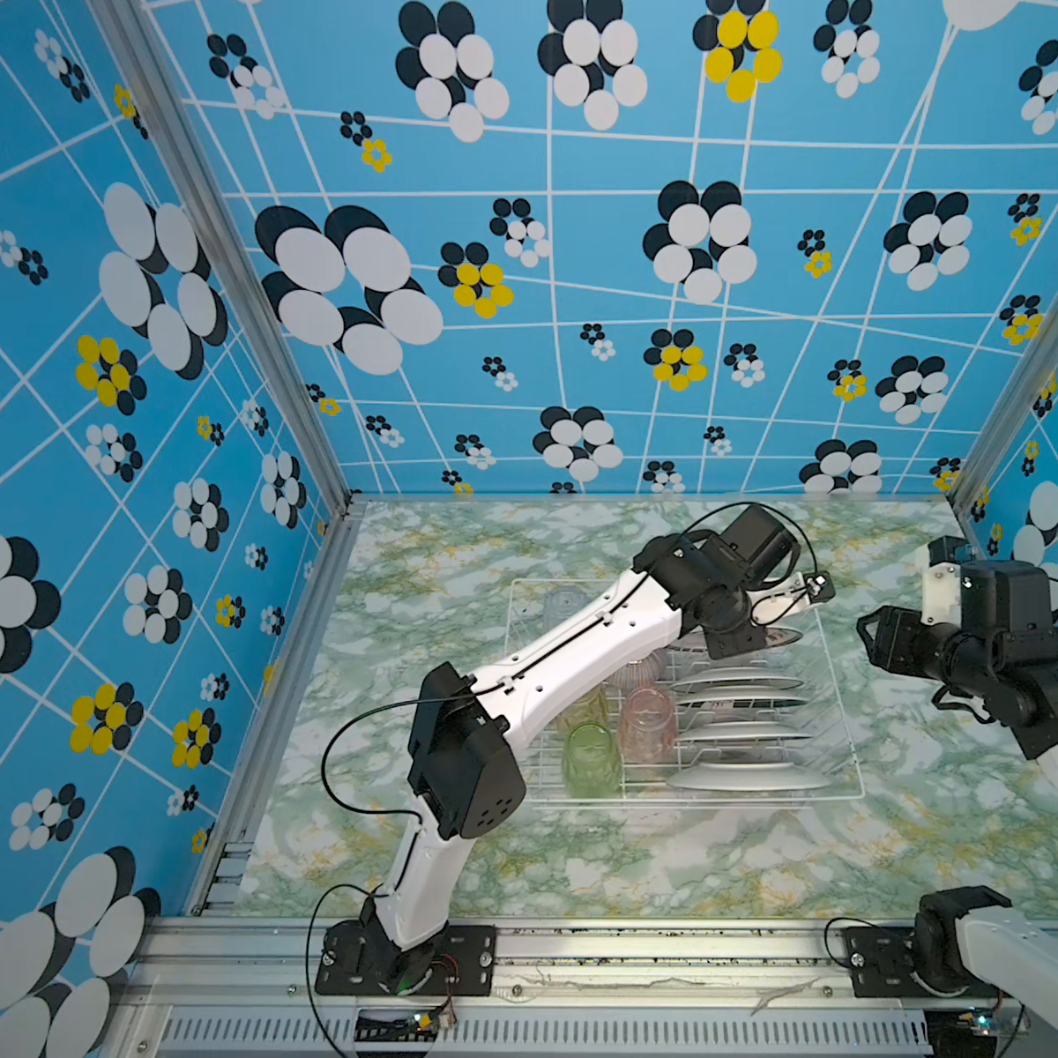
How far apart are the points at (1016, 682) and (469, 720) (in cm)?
44.5
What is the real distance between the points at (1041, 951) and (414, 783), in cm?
55.6
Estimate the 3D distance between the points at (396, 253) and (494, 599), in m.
0.54
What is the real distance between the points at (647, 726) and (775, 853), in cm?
23.2
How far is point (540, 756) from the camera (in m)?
0.89
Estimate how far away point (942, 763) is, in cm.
90.0
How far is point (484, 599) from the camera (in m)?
1.08
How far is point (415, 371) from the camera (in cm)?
106.5
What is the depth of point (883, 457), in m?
1.20
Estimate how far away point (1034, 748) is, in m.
0.50
